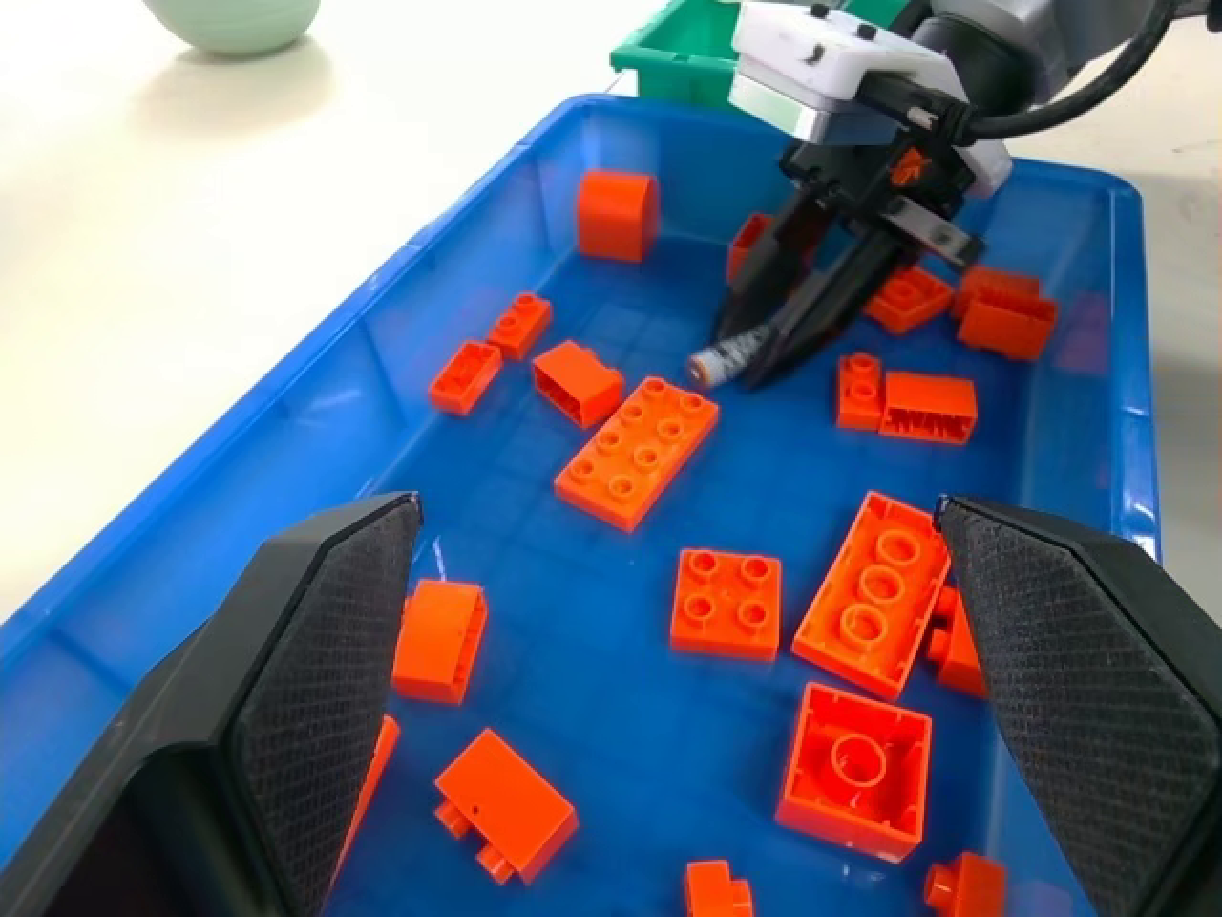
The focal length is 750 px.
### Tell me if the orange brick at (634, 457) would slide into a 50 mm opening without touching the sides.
Yes

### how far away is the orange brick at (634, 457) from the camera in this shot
Approximately 24.3 cm

